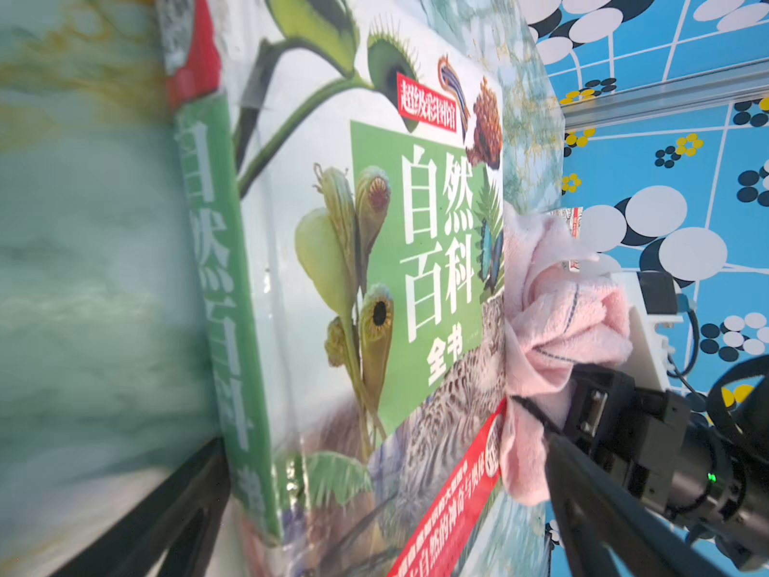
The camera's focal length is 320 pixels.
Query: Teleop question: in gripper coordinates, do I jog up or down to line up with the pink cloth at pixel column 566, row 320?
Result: It's down in the gripper's frame.
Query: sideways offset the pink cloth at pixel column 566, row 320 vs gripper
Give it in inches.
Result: Something like 4.9 in to the right.
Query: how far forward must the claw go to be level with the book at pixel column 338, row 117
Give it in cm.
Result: 4.2 cm or so.
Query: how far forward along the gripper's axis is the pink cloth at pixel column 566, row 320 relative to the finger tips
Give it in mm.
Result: The pink cloth at pixel column 566, row 320 is 117 mm ahead.
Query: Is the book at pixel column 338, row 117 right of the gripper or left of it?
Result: Left for the book at pixel column 338, row 117.
